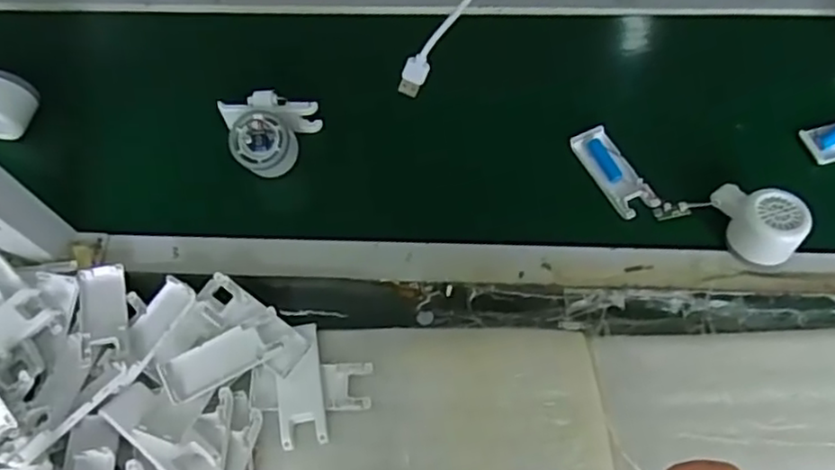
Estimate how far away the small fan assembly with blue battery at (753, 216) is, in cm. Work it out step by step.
Edge pixels: (570, 145), (812, 230)
Physical size ≈ 24.3 cm
Apparent size = √((812 − 570)² + (230 − 145)²) = 256 px
Focal length ≈ 640 px
Depth = focal length × physical size / apparent size = 640 × 24.3 / 256 = 60.8 cm
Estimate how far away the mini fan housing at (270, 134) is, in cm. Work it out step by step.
Edge pixels: (224, 122), (323, 122)
Physical size ≈ 10.2 cm
Apparent size = 323 − 224 = 99 px
Depth = focal length × physical size / apparent size = 640 × 10.2 / 99 = 65.9 cm
